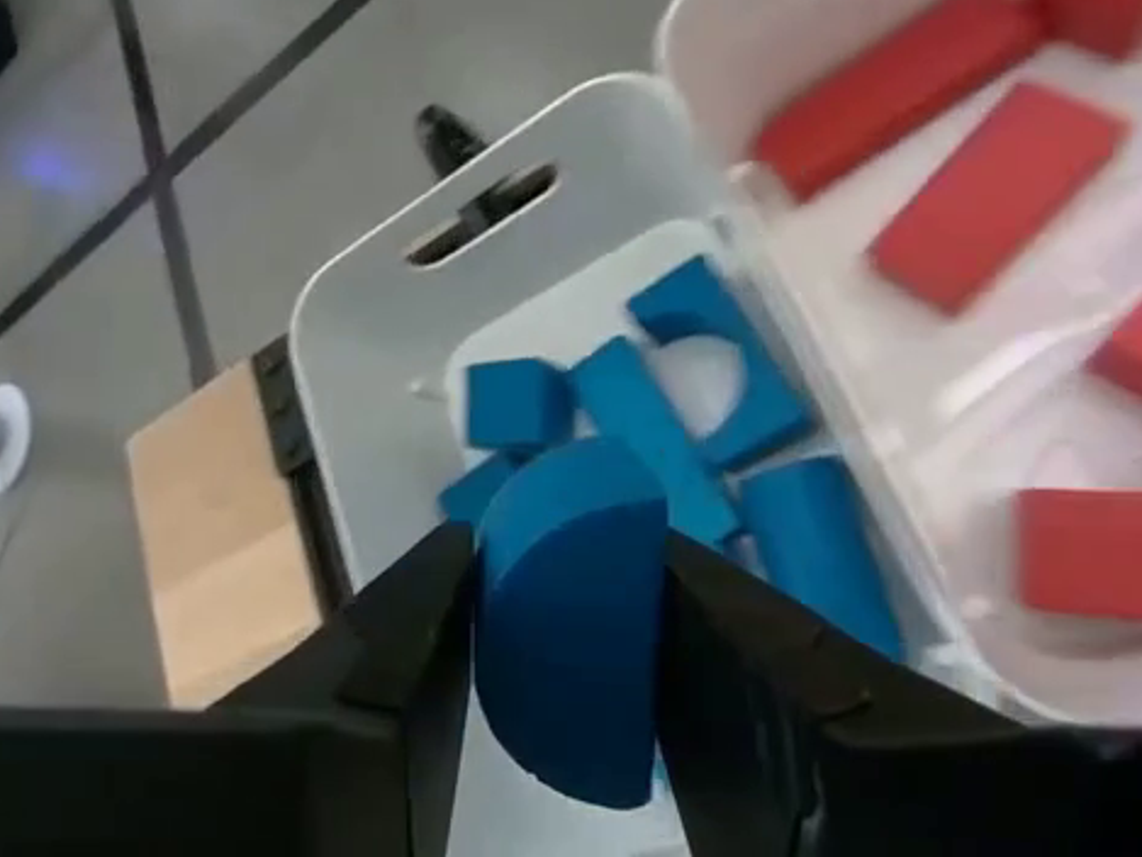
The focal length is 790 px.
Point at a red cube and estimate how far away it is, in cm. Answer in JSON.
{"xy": [1109, 556], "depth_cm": 18.0}
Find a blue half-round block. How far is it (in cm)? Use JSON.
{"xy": [573, 536], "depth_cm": 8.6}
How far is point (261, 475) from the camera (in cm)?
37.3
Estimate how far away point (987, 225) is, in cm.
21.4
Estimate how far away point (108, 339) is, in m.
1.90
